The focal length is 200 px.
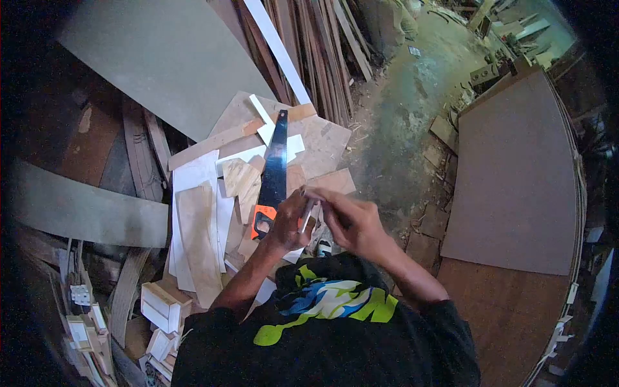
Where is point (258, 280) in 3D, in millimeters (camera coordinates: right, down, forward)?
(-104, 158, 333)

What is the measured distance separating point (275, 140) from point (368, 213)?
56.2 cm

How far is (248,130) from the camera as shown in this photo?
2.340 ft

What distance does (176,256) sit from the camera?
1.987 ft

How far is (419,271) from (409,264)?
0.03m

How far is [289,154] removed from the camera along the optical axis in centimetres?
70.5

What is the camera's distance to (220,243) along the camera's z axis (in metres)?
0.65

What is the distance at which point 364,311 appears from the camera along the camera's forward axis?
0.28 meters

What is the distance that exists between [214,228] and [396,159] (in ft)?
4.46

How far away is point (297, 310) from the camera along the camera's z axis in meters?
0.30

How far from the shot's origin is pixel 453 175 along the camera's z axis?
1409 millimetres

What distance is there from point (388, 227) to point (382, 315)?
49.32 inches

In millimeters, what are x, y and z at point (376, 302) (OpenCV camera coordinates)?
(108, 185, 296)

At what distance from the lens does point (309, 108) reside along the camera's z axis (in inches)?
29.48

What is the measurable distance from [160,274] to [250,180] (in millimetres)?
613

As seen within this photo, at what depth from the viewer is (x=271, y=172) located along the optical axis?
27.18 inches

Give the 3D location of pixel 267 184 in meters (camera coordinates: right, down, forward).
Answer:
(-0.166, -0.039, 0.682)

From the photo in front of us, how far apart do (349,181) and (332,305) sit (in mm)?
473
